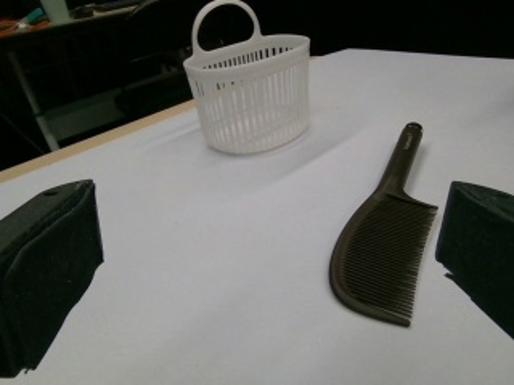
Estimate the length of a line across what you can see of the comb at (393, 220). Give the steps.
Real size ≈ 4.9 cm
Edges: (356, 212), (429, 229)
Apparent size = √((429 − 356)² + (229 − 212)²) = 75 px
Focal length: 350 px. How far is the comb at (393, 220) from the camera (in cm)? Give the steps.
Depth = focal length × real size / apparent size = 350 × 4.9 / 75 = 22.9 cm
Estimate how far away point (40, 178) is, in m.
0.383
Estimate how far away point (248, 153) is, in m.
0.365
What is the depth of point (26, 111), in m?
1.497
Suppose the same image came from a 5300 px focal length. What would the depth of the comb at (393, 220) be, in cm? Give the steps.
Depth = focal length × real size / apparent size = 5300 × 4.9 / 75 = 346.3 cm
